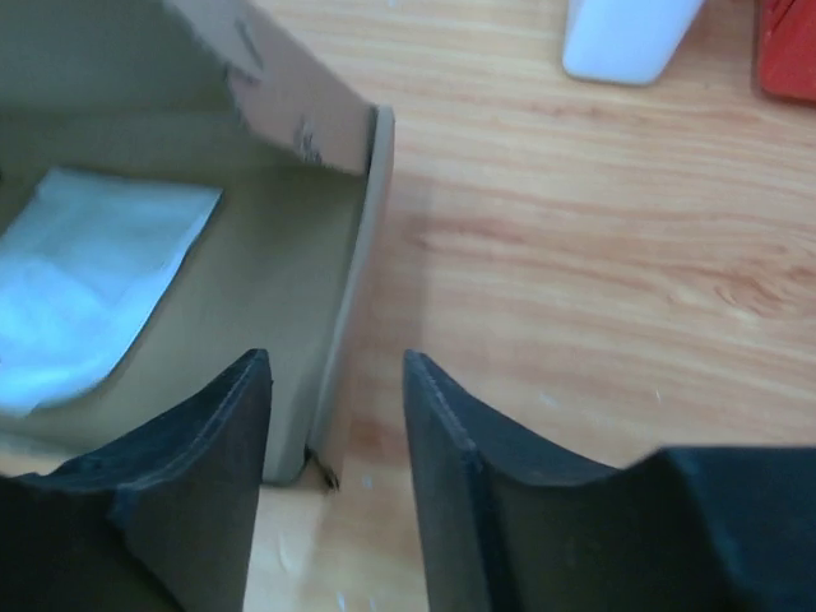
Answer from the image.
> Which sideways direction should the gripper take to line up with the white bottle?
right
> Is the gripper's fingertip position short of the white bottle after moving 300 mm forward?
No
